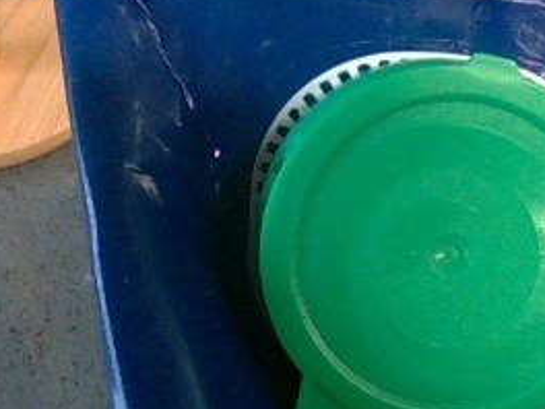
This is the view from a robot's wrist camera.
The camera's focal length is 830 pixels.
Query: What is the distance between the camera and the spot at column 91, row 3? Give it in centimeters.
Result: 7.2 cm
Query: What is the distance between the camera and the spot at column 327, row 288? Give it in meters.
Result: 0.067 m
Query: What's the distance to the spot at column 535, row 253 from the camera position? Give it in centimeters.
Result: 6.6 cm
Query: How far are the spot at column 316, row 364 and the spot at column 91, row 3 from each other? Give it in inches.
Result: 1.4 in
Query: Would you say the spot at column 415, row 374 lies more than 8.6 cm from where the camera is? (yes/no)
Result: no
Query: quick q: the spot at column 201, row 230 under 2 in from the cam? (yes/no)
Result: no
